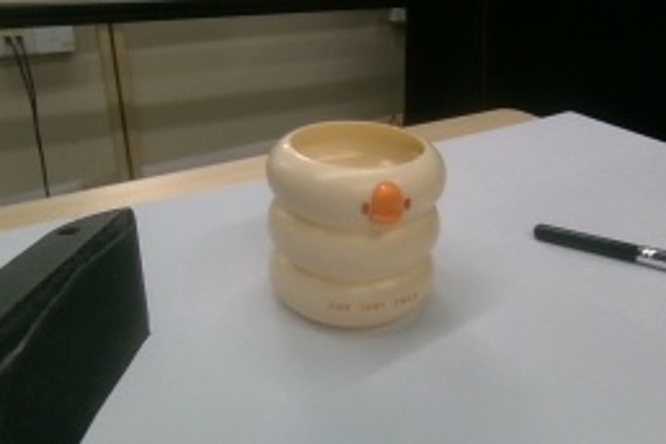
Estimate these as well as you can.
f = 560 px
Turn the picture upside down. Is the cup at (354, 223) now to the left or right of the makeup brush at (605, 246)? Right.
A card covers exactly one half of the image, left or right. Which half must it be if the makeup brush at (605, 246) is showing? Left.
